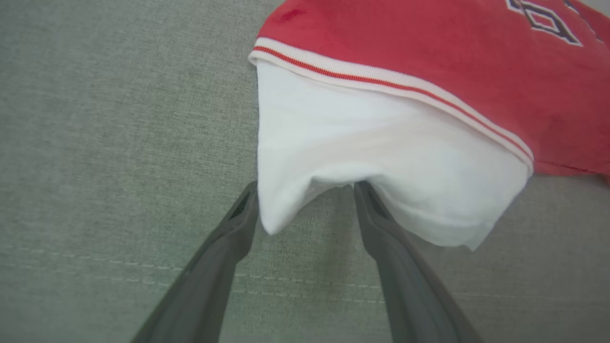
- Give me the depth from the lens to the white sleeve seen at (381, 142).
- Roughly 0.123 m.
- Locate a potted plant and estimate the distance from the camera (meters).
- I'd need a view that shows the potted plant, and this one doesn't.
